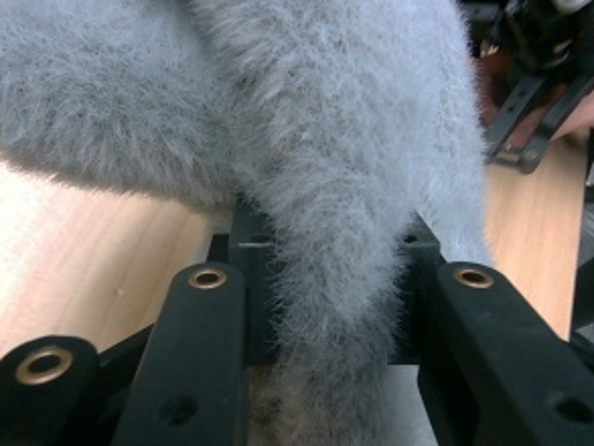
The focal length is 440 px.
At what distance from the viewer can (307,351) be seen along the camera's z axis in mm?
84

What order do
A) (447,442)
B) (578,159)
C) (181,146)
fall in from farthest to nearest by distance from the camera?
(578,159), (181,146), (447,442)

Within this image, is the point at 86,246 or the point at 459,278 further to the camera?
the point at 86,246

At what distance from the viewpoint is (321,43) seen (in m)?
0.083

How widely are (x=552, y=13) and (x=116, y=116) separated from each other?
0.731ft

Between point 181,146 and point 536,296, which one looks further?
point 536,296

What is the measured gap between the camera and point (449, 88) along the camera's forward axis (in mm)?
110

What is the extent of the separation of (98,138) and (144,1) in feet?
0.107

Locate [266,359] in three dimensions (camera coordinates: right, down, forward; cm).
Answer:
(-0.6, 2.7, 8.6)

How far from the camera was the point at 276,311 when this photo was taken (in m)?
0.086

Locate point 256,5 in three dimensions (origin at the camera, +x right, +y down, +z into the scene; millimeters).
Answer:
(-8, -42, 84)

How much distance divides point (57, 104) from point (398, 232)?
2.92 inches

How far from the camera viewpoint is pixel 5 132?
8.8cm

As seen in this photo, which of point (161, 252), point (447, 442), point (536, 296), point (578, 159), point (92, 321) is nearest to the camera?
point (447, 442)

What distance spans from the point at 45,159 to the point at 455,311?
8.5 cm

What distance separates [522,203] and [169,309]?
0.971 ft

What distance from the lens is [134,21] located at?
94 millimetres

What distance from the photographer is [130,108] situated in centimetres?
9.2

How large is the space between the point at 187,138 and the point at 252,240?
0.092ft

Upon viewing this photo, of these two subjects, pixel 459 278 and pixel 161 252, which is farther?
pixel 161 252

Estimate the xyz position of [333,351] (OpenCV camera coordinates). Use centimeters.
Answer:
(0.7, 2.4, 8.3)

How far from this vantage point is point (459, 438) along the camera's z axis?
6.8 cm

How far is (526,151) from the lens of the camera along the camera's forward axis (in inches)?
9.36
